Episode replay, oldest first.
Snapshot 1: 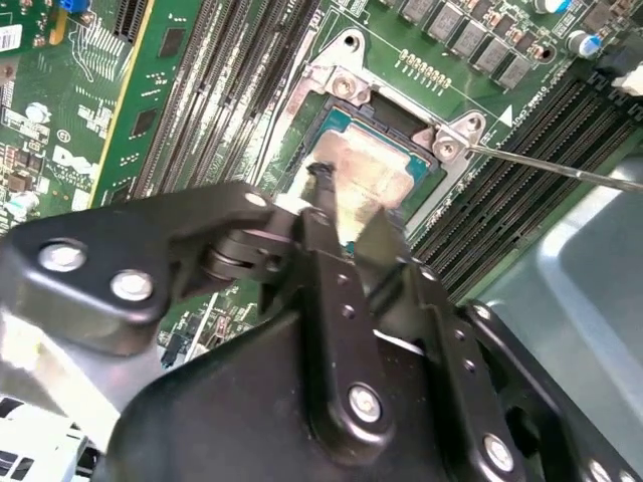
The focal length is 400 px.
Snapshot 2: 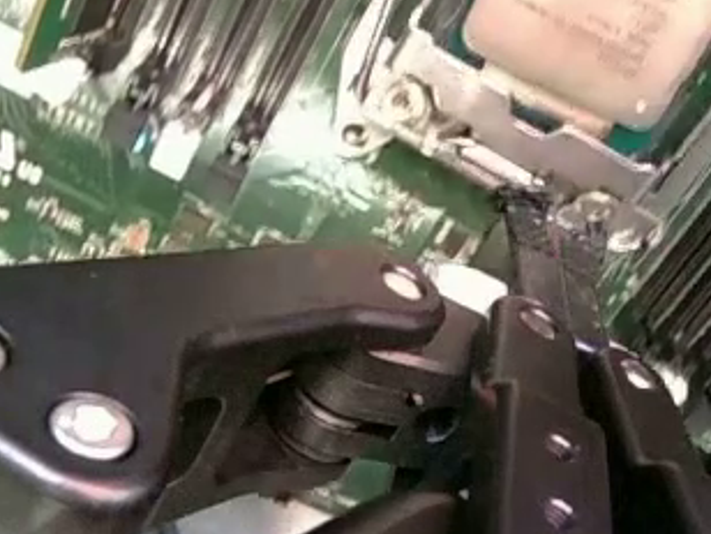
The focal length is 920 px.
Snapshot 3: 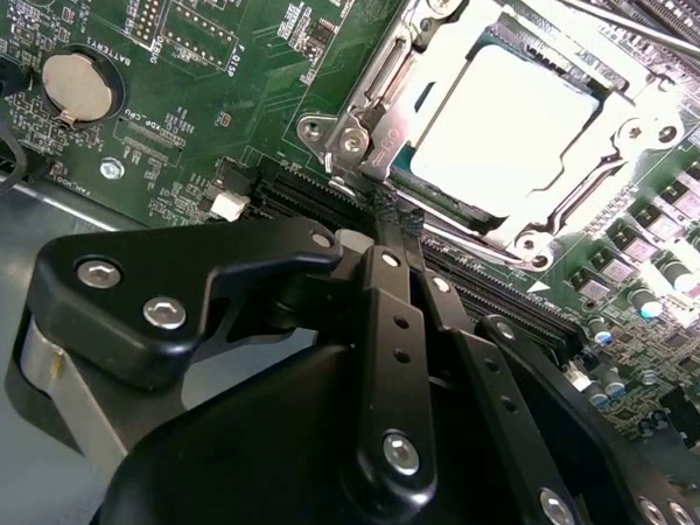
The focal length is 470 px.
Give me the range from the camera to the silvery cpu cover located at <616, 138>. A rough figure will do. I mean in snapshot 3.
~14cm.
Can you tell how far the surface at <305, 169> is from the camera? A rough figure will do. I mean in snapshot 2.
~20cm.
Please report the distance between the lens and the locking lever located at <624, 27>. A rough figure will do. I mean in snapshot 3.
~12cm.
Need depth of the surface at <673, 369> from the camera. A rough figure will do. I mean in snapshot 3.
~20cm.
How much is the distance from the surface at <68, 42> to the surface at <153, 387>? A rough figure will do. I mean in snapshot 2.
~11cm.
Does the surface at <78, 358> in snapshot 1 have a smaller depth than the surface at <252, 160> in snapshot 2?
Yep.
